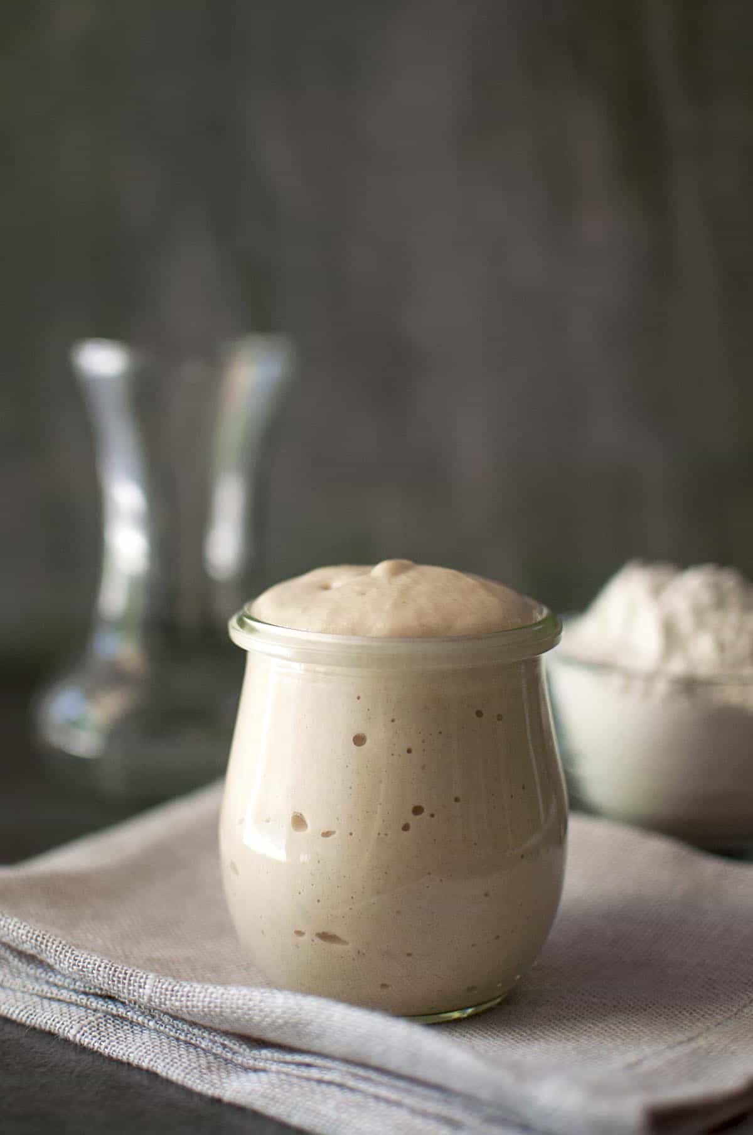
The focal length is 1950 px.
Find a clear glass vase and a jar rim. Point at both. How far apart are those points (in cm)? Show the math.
Clear glass vase: at (142, 605), depth ~ 63.7 cm
Jar rim: at (396, 645), depth ~ 38.6 cm
Difference in the image plane ~ 8.0 cm
Depth difference = 63.7 - 38.6 = 25.1 cm
Distance = sqrt(difference in the image plane**2 + depth difference**2) = sqrt(8.0**2 + 25.1**2) = 26.3 cm
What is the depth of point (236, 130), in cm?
79.0
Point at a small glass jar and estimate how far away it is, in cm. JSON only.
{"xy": [394, 814], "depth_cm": 38.8}
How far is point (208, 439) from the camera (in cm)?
63.4
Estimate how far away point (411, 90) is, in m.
0.779
